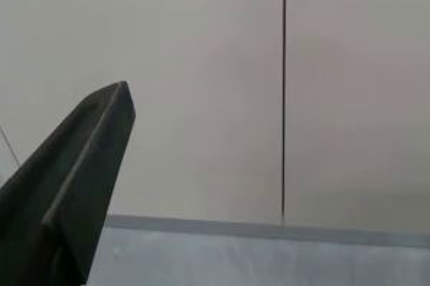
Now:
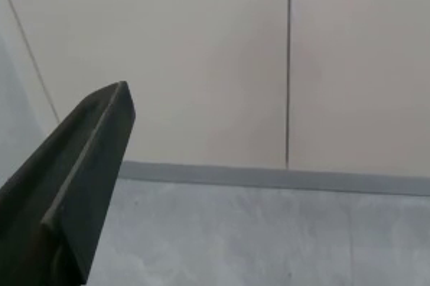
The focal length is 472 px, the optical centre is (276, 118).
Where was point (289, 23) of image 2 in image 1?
[284, 74]
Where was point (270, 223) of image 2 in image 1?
[264, 281]
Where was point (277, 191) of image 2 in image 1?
[272, 242]
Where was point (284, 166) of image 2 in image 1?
[280, 222]
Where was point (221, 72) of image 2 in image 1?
[205, 125]
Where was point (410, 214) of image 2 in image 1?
[421, 271]
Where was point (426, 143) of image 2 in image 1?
out of view
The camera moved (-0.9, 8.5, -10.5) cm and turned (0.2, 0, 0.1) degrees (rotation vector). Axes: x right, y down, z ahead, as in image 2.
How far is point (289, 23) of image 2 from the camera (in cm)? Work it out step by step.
In image 1: (284, 74)
Lens distortion: small
Without the rotation = (284, 74) rotated by (-0.2, 0, -0.1) degrees = (284, 76)
Disparity in y = 76 - 23 = 53 px
Pixels from centre = 76 - 118 = -42 px
Depth = (focal length * move down - pixels from centre * move ahead) / disparity = (472 * 8.5 - (-42) * (-10.5)) / 53 = (4012 - 441) / 53 = 3571 / 53 = 67.4 cm
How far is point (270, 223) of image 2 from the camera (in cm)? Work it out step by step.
In image 1: (264, 281)
Lens distortion: small
Without the rotation = (264, 281) rotated by (-0.2, 0, -0.1) degrees = (264, 283)
Disparity in y = 283 - 223 = 60 px
Pixels from centre = 283 - 118 = 165 px
Depth = (focal length * move down - pixels from centre * move ahead) / disparity = (472 * 8.5 - 165 * (-10.5)) / 60 = (4012 - (-1732.5)) / 60 = 5744.5 / 60 = 95.7 cm
